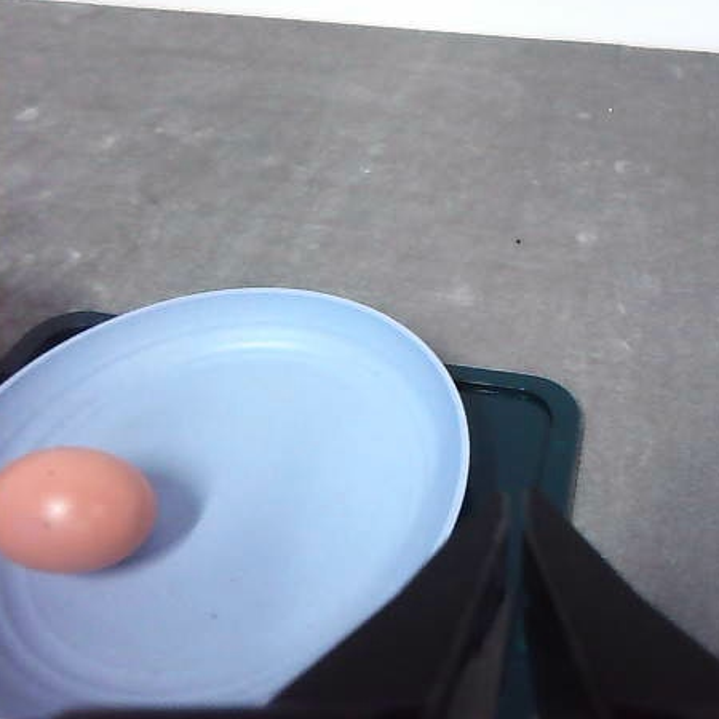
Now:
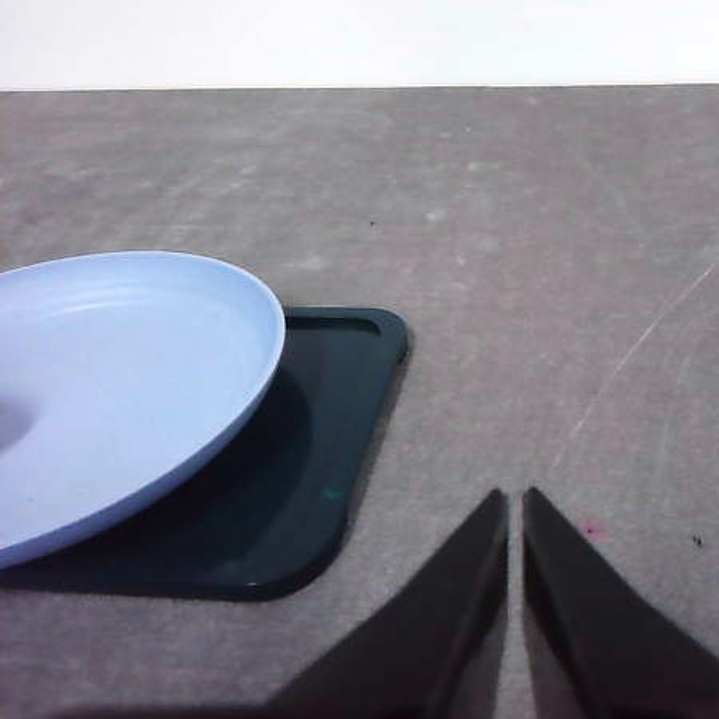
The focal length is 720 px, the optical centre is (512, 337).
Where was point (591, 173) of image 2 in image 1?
out of view
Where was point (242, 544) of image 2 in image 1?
hidden
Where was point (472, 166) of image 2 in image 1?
[619, 167]
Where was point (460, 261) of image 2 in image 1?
[622, 308]
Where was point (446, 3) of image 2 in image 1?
out of view
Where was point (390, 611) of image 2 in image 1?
on the gripper
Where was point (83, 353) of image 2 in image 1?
[242, 410]
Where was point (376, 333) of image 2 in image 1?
[546, 412]
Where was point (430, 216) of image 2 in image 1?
[581, 238]
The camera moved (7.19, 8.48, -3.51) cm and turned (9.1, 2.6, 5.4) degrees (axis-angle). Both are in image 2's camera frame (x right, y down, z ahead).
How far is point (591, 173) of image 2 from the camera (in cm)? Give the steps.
Same point in image 1: out of view, so can't triangulate
Depth ≈ 51.5 cm
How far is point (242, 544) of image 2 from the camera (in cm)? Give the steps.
Same point in image 1: hidden, so can't triangulate
Depth ≈ 24.9 cm
